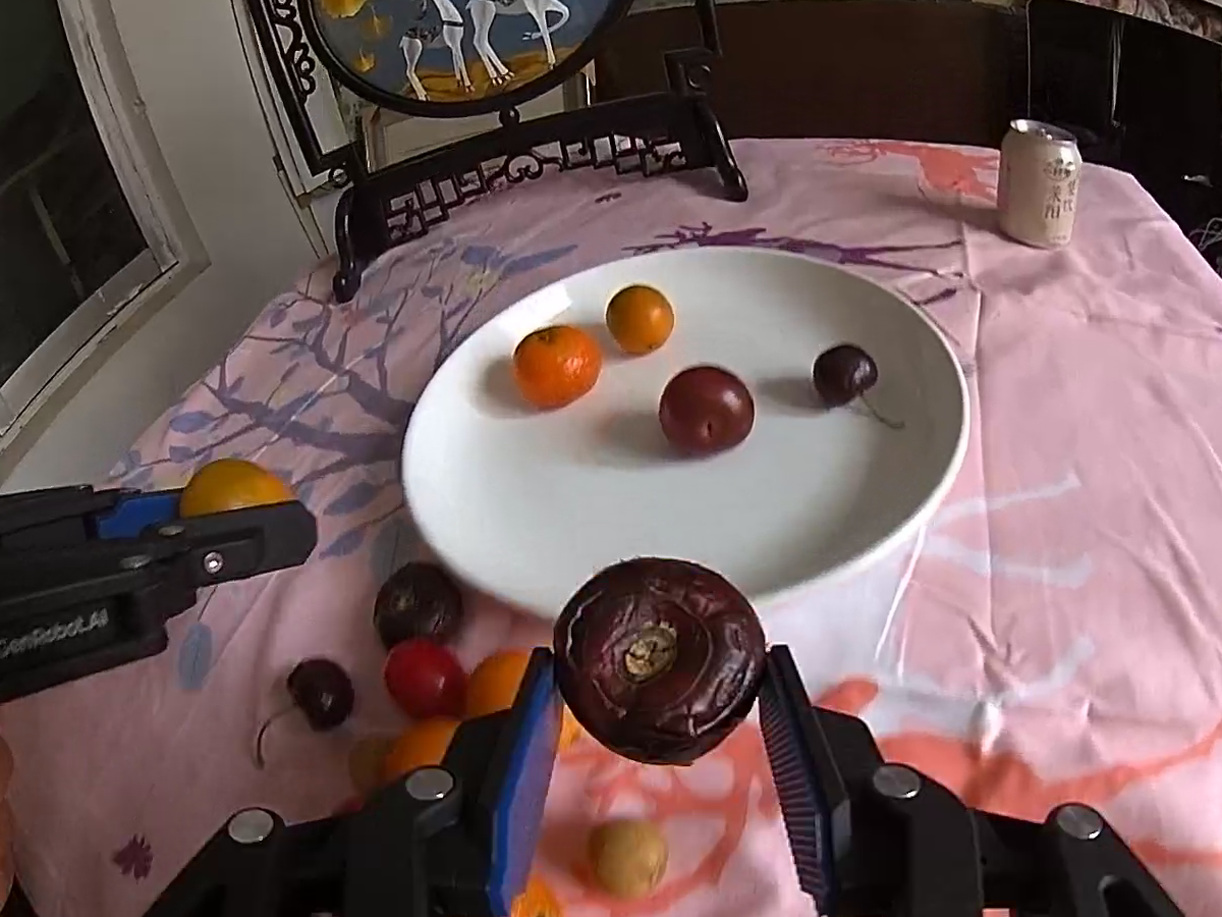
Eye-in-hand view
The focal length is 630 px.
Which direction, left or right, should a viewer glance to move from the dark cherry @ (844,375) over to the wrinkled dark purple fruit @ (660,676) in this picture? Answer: Left.
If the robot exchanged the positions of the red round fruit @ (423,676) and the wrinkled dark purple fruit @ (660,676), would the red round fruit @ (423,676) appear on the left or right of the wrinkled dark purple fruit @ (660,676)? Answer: Right.
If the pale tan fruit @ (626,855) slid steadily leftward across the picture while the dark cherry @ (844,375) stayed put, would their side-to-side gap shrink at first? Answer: No.
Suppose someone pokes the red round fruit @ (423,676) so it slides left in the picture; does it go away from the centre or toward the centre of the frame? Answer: Away from the centre.
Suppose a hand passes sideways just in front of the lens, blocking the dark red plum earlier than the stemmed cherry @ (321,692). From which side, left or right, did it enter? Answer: Right.
